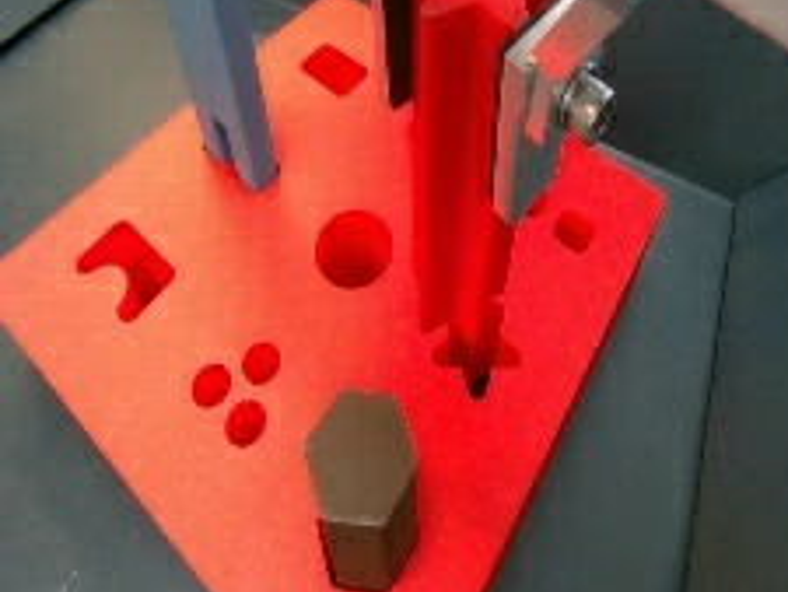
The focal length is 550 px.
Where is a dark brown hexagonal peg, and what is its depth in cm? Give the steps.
Pixel: (365, 492)
Edge pixels: (316, 492), (415, 492)
Size in the image = 415 - 316 = 99 px
True size: about 2.7 cm
Distance from the camera = focal length * true size / size in the image = 550 * 2.7 / 99 = 15.0 cm
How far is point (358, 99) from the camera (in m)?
0.305
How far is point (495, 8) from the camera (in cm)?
12.1
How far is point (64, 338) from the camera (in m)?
0.225
